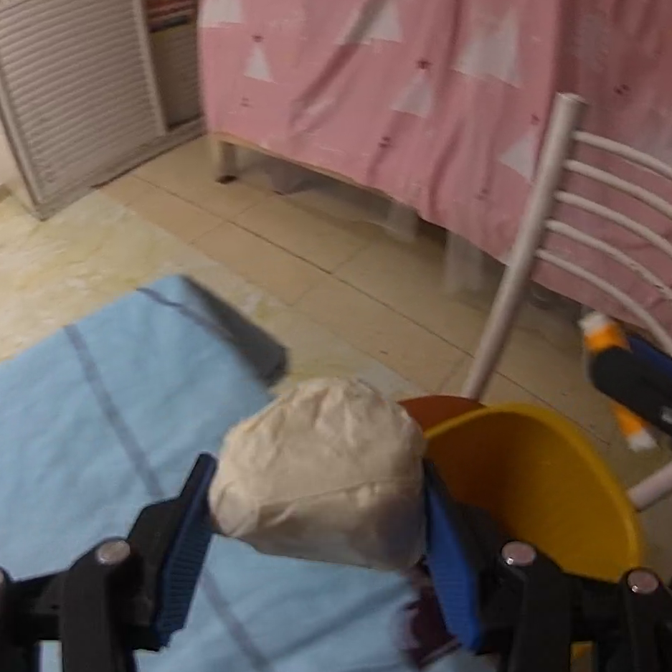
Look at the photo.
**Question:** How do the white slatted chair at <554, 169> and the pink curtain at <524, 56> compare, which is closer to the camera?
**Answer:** the white slatted chair

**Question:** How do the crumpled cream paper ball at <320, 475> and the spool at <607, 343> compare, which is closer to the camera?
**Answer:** the crumpled cream paper ball

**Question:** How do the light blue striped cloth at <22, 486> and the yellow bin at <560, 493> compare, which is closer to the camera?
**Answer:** the light blue striped cloth

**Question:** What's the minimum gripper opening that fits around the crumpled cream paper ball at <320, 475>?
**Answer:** 5.4 centimeters

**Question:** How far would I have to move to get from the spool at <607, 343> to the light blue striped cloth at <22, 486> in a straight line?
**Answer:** 28.7 centimeters

